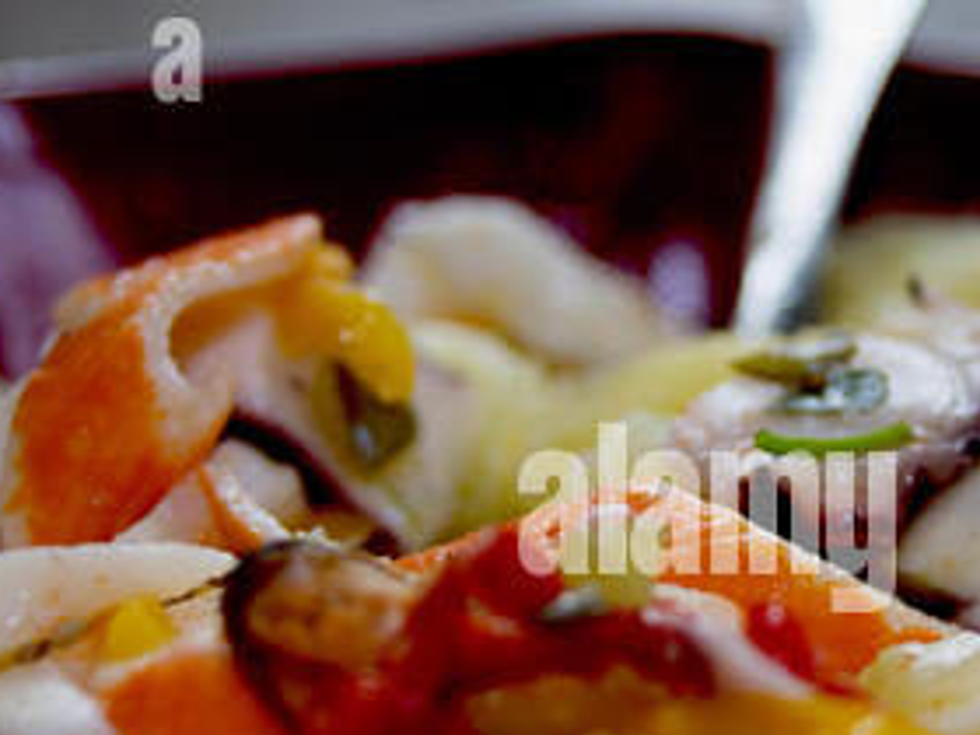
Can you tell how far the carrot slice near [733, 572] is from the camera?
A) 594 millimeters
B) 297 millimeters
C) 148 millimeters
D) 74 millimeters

C

